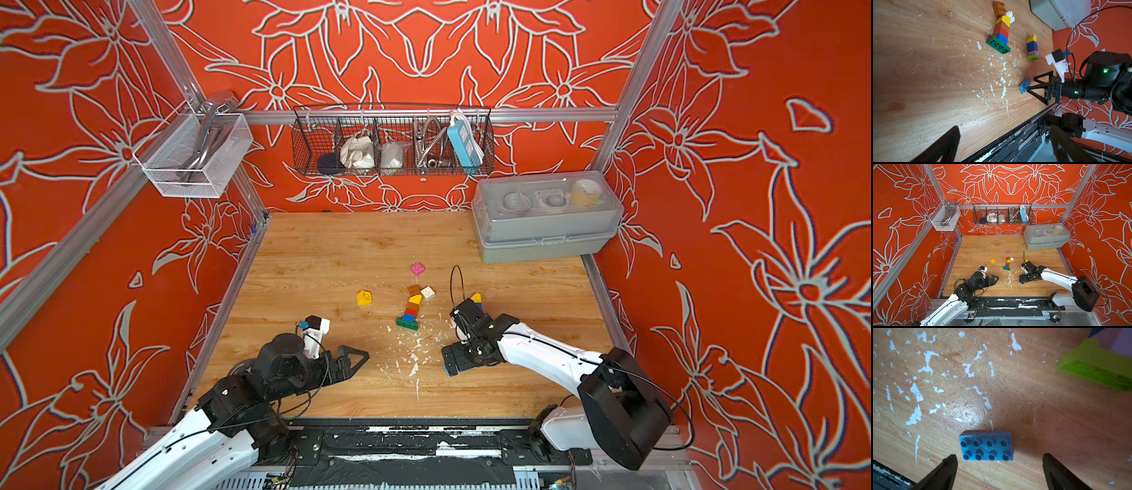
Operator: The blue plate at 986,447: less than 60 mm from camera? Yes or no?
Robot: No
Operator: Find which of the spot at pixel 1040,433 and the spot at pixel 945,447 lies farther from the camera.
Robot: The spot at pixel 945,447
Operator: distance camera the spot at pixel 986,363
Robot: Around 99 mm
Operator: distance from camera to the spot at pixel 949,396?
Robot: Around 114 mm
